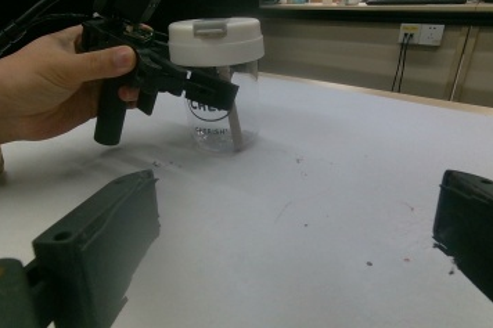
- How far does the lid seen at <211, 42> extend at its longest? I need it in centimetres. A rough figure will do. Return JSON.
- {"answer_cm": 8}
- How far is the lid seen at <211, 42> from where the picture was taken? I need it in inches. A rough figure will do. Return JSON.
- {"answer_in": 9}
